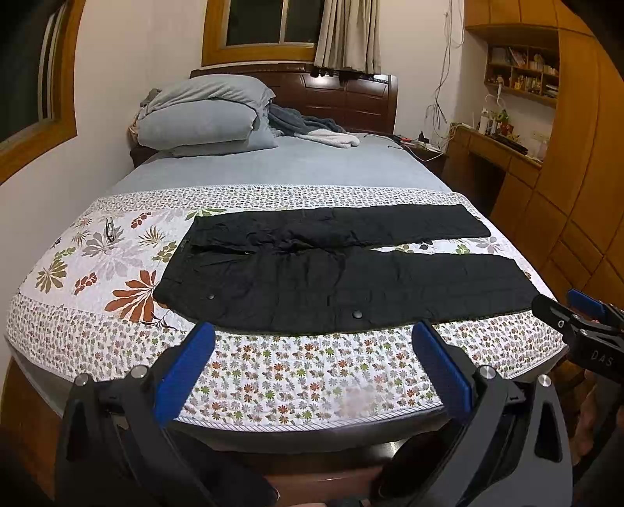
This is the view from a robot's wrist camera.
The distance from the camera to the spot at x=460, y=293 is 0.47 meters.
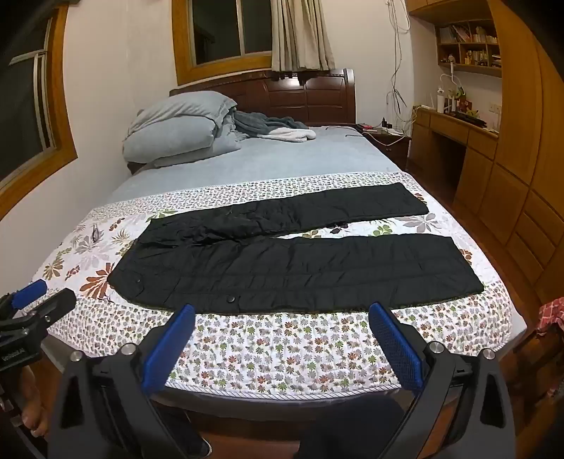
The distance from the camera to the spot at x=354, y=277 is 0.43 meters.
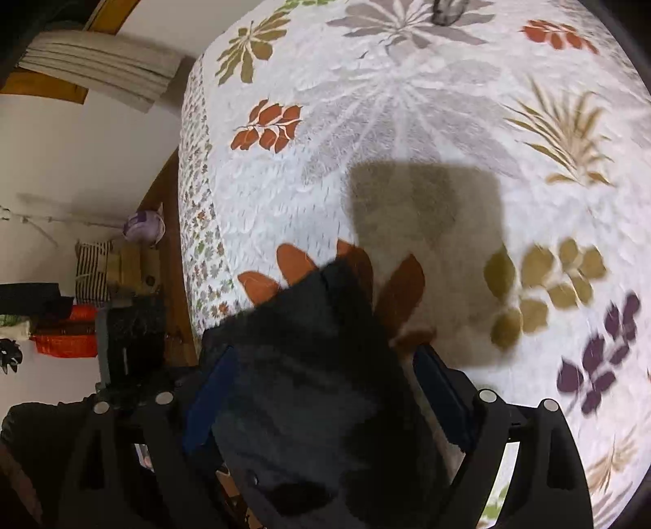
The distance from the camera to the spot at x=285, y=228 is 0.18 meters.
